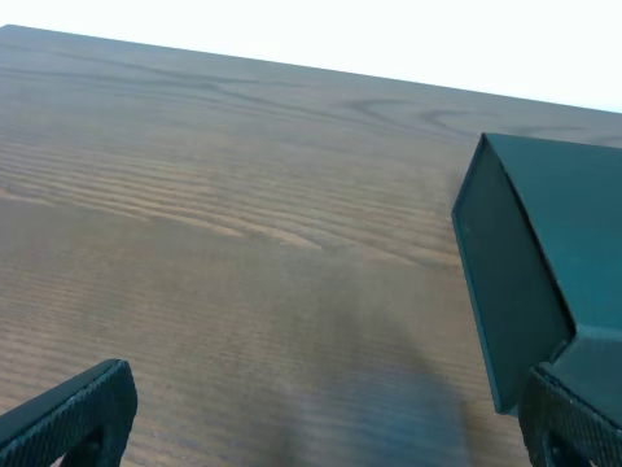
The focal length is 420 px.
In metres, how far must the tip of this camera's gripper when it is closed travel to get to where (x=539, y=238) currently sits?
0.174

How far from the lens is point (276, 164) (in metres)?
0.409

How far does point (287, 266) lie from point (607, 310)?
199mm

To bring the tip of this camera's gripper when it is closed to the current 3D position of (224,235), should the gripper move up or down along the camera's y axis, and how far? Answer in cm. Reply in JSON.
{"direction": "up", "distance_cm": 3.2}

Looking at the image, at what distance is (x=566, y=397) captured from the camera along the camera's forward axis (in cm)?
7.5

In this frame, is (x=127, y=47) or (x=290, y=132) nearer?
(x=290, y=132)

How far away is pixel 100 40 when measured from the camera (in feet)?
2.001

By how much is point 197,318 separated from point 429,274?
0.559 feet

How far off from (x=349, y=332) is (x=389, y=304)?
3.9cm

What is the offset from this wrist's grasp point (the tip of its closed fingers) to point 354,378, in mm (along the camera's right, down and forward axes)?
(24, 53, 156)

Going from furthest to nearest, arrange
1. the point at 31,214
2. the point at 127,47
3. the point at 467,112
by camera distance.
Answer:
1. the point at 127,47
2. the point at 467,112
3. the point at 31,214

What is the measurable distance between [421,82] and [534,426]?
57.2 centimetres

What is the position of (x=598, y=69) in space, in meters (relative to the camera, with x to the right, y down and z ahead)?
(0.380, -0.217, 0.539)

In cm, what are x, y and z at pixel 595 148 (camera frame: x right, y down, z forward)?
(20.5, -6.1, 29.4)

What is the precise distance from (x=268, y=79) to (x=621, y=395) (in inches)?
19.45

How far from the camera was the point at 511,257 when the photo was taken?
0.809 ft

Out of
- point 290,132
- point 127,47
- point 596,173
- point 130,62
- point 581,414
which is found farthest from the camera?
point 127,47

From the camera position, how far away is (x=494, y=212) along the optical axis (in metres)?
0.278

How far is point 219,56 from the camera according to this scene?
0.594m

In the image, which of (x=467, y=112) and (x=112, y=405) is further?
(x=467, y=112)

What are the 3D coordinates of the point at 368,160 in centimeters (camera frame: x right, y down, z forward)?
(5.9, -7.4, 42.6)

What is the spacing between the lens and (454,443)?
0.226 m

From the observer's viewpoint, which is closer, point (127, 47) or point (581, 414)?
point (581, 414)

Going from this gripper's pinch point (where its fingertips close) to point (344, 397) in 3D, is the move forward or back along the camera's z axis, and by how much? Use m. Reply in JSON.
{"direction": "forward", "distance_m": 0.147}

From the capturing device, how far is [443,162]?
43.2 centimetres

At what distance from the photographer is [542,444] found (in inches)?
3.30

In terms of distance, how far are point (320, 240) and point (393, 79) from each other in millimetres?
344
